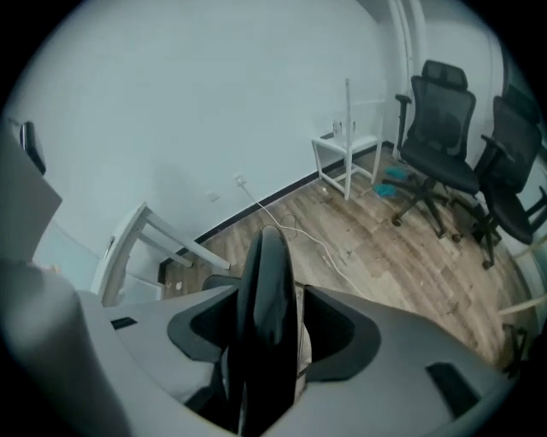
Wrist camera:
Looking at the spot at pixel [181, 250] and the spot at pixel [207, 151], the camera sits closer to the spot at pixel [207, 151].
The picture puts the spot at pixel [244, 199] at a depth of 109.1 cm.
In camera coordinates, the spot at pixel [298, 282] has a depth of 77.7 cm.
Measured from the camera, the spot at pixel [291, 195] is 136.0 cm away.
